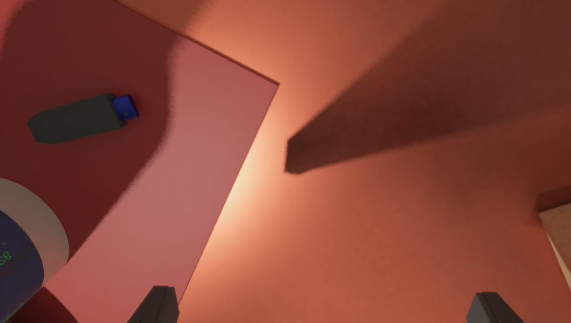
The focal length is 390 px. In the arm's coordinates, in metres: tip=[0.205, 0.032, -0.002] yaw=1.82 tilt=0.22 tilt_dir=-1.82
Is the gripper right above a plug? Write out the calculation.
Plug: pixel (82, 118)
Spot straight below the gripper: (335, 226)
Error right in the image ≈ -0.091 m
Error up in the image ≈ 0.037 m
Image right, in the arm's axes = (cos(yaw), sin(yaw)) = (cos(1.82), sin(1.82)) = (-0.247, 0.969)
Image up, in the arm's axes = (-sin(yaw), cos(yaw)) = (-0.969, -0.247)
Move = error right * image right + error up * image up = -0.091 * (-0.247, 0.969) + 0.037 * (-0.969, -0.247) = (-0.013, -0.097) m
Goal = tip + move = (0.205, 0.032) + (-0.013, -0.097) = (0.192, -0.065) m
Length of the move = sqrt((-0.013)^2 + (-0.097)^2) = 0.098 m
Lined up (within 0.02 m)? 0.098 >= 0.02, so no
